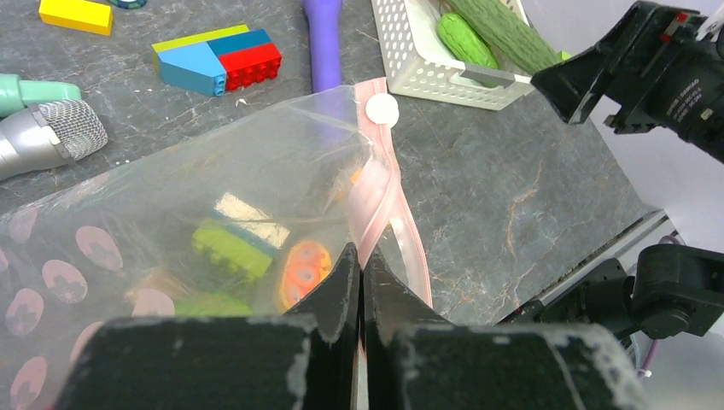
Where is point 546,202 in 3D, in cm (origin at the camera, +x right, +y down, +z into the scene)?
(25.7, -0.5, 52.7)

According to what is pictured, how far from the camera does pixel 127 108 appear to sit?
13.17 inches

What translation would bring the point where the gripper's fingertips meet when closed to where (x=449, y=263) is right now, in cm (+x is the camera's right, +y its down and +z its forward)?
(9.5, 4.6, 27.1)

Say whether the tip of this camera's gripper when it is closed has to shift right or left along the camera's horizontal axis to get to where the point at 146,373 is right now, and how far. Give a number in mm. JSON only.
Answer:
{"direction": "left", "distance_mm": 17}

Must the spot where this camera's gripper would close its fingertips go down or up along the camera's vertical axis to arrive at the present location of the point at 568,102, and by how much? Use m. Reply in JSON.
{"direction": "up", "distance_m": 0.113}

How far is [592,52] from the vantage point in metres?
0.30

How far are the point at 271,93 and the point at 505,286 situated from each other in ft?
1.15

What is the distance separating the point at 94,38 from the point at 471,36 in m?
0.45

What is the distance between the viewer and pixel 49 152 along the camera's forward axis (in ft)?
0.87

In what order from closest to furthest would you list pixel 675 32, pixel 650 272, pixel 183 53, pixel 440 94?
pixel 675 32, pixel 183 53, pixel 650 272, pixel 440 94

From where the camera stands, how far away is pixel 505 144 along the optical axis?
533 mm

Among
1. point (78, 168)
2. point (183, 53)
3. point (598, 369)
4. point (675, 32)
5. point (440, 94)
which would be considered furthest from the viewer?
point (440, 94)

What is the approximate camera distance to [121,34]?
357mm

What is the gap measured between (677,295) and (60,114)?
1.829 feet

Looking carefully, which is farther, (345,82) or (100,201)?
(345,82)

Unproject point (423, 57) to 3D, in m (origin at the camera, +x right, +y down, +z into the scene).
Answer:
(0.060, -0.162, 0.402)

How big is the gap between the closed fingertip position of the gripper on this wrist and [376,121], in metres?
0.06

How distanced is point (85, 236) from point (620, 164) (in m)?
0.77

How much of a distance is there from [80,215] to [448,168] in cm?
38.1

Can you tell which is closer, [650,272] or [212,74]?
[212,74]

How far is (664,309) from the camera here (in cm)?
36.5

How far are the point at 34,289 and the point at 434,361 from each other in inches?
13.59

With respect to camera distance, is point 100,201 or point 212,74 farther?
point 212,74

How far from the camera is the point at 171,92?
14.05 inches

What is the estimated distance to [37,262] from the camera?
0.27 metres

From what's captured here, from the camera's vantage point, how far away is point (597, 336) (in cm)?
3.3

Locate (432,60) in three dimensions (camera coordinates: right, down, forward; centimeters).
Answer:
(7.1, -16.1, 40.7)
